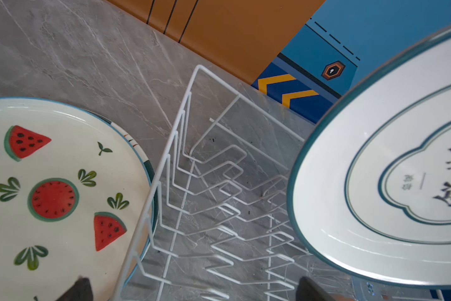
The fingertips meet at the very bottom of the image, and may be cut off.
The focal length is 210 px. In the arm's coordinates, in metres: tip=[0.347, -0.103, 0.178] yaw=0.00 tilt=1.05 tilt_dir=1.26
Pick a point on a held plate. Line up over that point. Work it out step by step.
Held plate: pixel (391, 186)
Going straight down, the gripper lands at: (119, 292)
Gap right in the picture ~ 0.127 m
Gap up in the picture ~ 0.057 m
Picture right, in the arm's axes = (cos(yaw), sin(yaw)) = (cos(0.00), sin(0.00)) = (1.000, 0.000)
Picture up, in the arm's axes = (-sin(yaw), cos(yaw)) = (0.000, 1.000)
Move = gap right * picture right + gap up * picture up = 0.127 * (1.000, 0.000) + 0.057 * (0.000, 1.000) = (0.127, 0.057) m
Goal = tip + move = (0.347, -0.103) + (0.127, 0.057) = (0.474, -0.046) m
Distance to move = sqrt(0.127**2 + 0.057**2) = 0.139 m
Lined up before moving (within 0.02 m)? 0.139 >= 0.02, so no
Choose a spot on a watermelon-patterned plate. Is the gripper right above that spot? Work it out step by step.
Watermelon-patterned plate: pixel (16, 213)
Going straight down, the gripper lands at: (119, 292)
Gap right in the picture ~ -0.100 m
Gap up in the picture ~ 0.055 m
Picture right, in the arm's axes = (cos(yaw), sin(yaw)) = (cos(0.00), sin(0.00)) = (1.000, 0.000)
Picture up, in the arm's axes = (-sin(yaw), cos(yaw)) = (0.000, 1.000)
Move = gap right * picture right + gap up * picture up = -0.100 * (1.000, 0.000) + 0.055 * (0.000, 1.000) = (-0.100, 0.055) m
Goal = tip + move = (0.347, -0.103) + (-0.100, 0.055) = (0.247, -0.048) m
Distance to move = sqrt((-0.100)**2 + 0.055**2) = 0.114 m
Lined up (within 0.02 m)? 0.114 >= 0.02, so no
